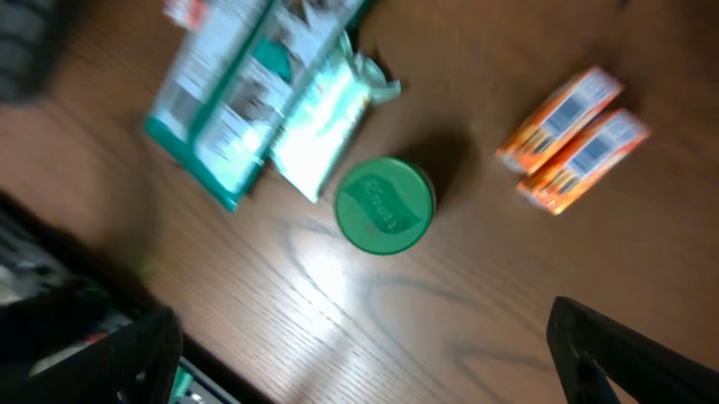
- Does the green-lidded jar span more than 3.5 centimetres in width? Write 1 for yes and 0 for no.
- 1
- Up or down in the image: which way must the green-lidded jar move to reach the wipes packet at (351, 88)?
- up
